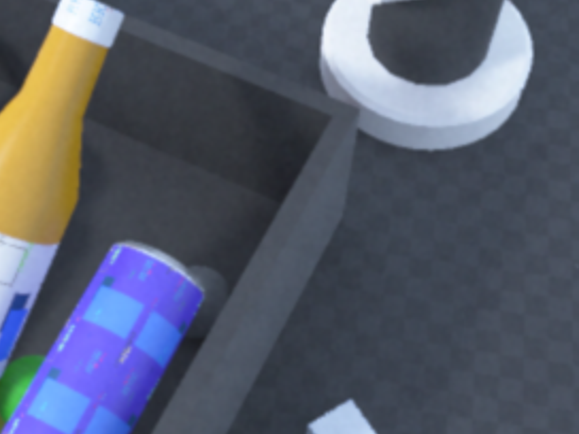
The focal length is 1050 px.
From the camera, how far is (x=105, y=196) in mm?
686

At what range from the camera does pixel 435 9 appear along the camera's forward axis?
25.02 inches

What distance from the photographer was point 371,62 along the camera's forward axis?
70.9cm

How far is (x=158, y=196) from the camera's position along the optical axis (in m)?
0.687

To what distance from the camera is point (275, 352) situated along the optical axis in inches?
25.22

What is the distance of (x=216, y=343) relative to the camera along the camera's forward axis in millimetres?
512

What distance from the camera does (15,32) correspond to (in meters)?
0.665
